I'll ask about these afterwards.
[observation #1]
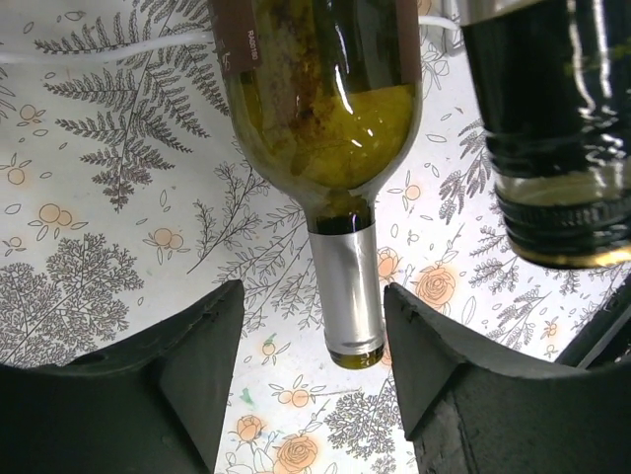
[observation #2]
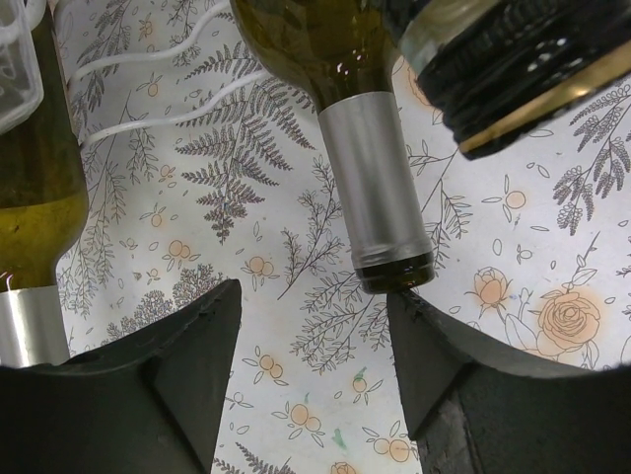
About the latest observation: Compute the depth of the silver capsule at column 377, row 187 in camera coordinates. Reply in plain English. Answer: Roughly 5 in from the viewpoint.
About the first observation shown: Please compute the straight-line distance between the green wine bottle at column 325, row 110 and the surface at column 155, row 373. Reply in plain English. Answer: Roughly 4 in in a straight line.
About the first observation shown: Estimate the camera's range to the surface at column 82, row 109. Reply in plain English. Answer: 8 in, roughly.
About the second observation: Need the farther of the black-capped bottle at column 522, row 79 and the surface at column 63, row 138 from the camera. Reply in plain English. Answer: I think the surface at column 63, row 138.
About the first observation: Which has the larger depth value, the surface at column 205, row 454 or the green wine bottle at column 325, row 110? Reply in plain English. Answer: The green wine bottle at column 325, row 110.
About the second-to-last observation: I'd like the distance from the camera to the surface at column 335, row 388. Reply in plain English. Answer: The camera is 10 in from the surface at column 335, row 388.
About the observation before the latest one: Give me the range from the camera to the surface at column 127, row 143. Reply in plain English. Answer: Roughly 8 in from the viewpoint.
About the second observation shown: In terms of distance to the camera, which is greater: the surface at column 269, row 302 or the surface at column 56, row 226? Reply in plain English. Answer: Probably the surface at column 269, row 302.
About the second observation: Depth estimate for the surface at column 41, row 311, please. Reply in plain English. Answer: Around 7 in.
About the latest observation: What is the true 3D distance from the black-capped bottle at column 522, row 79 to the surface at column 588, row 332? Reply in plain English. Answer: Around 7 in, point to point.
